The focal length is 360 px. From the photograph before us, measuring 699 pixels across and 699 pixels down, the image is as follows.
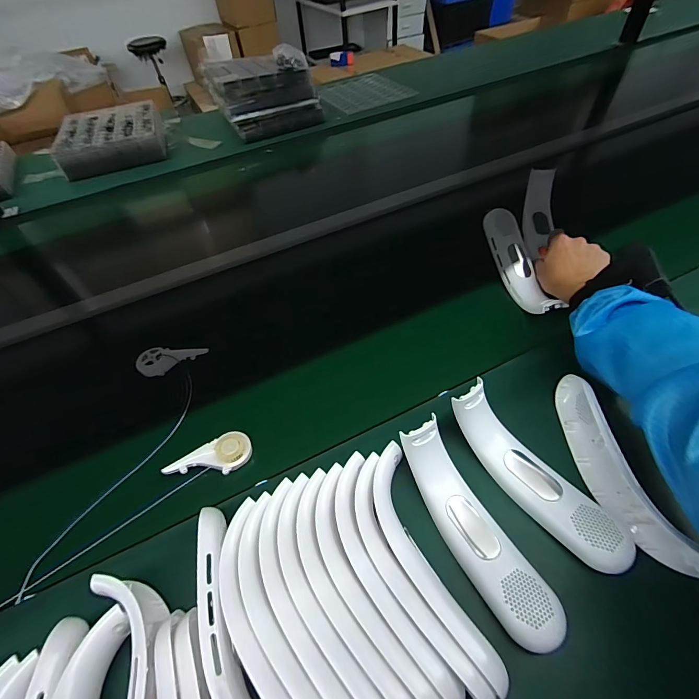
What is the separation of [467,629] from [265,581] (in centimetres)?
16.2

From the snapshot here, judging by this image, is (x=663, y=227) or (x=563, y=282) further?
(x=663, y=227)

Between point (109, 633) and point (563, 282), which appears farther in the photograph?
point (563, 282)

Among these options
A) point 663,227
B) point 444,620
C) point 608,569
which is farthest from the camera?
point 663,227

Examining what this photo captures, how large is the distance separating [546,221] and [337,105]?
775 mm

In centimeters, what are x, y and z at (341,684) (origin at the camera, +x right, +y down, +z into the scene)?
(-0.5, 23.8, 25.6)

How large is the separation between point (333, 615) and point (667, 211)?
4.003 feet

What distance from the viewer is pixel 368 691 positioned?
0.253 meters

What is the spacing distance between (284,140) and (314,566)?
1.065 metres

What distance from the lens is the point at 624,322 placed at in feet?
1.152

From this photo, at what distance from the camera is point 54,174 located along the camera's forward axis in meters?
0.964

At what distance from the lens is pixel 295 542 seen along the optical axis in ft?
1.039

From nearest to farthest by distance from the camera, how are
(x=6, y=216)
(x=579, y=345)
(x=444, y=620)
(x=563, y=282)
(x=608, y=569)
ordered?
1. (x=444, y=620)
2. (x=608, y=569)
3. (x=579, y=345)
4. (x=563, y=282)
5. (x=6, y=216)

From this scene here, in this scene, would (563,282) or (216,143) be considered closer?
(563,282)

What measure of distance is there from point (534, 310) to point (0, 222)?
3.686ft

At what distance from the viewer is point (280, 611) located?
0.926 feet

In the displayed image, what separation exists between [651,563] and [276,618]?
32.9cm

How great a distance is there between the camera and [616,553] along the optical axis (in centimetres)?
31.2

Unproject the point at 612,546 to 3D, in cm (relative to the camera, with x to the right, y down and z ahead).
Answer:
(23.0, 17.2, 31.4)

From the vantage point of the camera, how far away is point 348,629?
0.895ft

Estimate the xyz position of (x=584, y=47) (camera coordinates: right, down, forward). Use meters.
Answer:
(0.898, -1.151, 1.373)

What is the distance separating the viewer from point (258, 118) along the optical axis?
984 mm

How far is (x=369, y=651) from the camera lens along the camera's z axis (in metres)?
0.265
